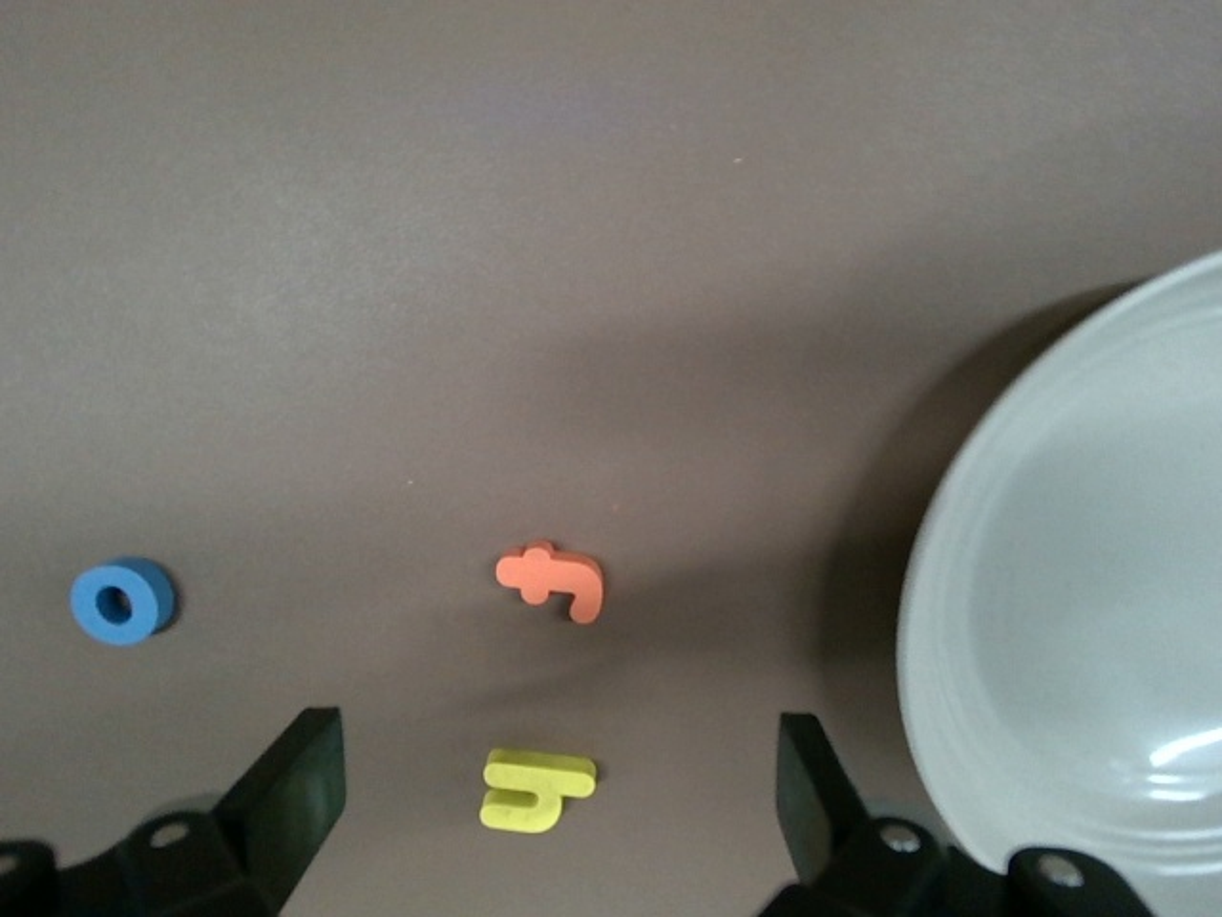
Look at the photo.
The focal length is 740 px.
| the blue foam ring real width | 3 cm |
